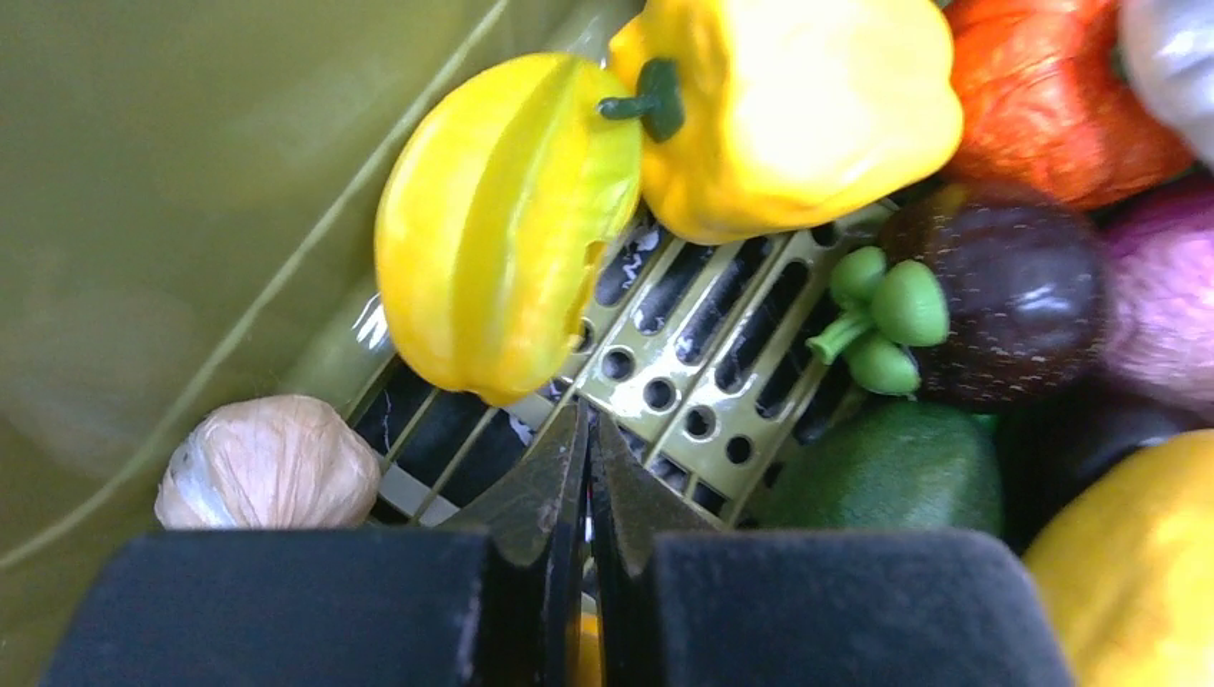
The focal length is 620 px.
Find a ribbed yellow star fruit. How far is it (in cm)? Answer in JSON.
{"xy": [503, 231], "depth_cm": 14.0}
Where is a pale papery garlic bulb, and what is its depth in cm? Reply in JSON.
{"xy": [264, 464], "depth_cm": 14.2}
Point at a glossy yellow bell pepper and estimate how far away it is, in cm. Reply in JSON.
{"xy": [802, 100], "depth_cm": 13.8}
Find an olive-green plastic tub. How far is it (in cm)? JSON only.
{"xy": [172, 172], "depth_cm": 10.0}
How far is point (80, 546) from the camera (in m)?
0.131
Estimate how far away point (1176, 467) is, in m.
0.132
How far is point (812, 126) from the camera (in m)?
0.138
